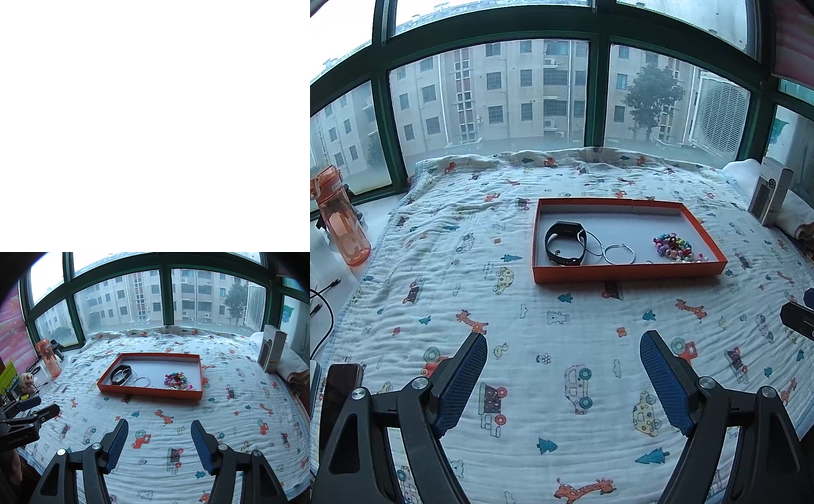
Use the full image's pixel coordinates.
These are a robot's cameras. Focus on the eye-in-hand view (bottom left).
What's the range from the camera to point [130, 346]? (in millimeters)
590 millimeters from the camera.

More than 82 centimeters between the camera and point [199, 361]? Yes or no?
No.

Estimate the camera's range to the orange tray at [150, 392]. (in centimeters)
Roughly 31.8 centimeters from the viewpoint.

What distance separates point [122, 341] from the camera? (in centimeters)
It's roughly 64.4 centimeters from the lens.

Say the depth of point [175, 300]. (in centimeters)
Maybe 57.1 centimeters.

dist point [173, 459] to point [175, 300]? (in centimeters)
About 67.6 centimeters apart.

